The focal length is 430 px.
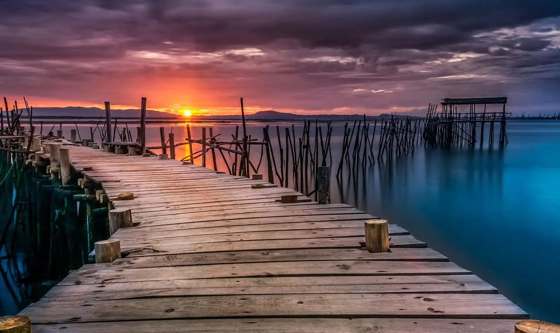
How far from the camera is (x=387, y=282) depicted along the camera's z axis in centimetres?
320

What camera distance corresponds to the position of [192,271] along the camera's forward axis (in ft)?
11.6

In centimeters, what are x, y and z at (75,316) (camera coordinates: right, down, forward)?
(-129, 95, 269)

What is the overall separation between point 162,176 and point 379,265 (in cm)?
679

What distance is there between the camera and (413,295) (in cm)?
297

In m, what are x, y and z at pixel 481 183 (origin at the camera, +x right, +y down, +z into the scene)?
(10.45, 0.87, 22.15)

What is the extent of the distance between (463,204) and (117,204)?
14821mm

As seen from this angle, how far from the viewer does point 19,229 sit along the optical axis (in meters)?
14.5

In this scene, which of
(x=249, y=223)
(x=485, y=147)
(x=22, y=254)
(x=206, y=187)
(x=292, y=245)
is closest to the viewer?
(x=292, y=245)

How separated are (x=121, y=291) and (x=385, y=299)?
6.17 feet

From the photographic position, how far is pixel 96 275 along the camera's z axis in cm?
343

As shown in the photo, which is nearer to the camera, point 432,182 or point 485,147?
point 432,182

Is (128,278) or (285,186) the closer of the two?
(128,278)

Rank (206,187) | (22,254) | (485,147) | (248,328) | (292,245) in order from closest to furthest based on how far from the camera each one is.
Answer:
(248,328), (292,245), (206,187), (22,254), (485,147)

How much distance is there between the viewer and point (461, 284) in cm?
315

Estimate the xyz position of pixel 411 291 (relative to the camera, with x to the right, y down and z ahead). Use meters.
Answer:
(0.93, 0.89, 3.04)

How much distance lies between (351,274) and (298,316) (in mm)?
852

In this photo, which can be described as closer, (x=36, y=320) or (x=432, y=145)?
(x=36, y=320)

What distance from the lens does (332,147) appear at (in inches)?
1817

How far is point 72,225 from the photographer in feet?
29.5

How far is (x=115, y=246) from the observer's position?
3817mm

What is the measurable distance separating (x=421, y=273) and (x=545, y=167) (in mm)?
30347

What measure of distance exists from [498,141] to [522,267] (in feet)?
165
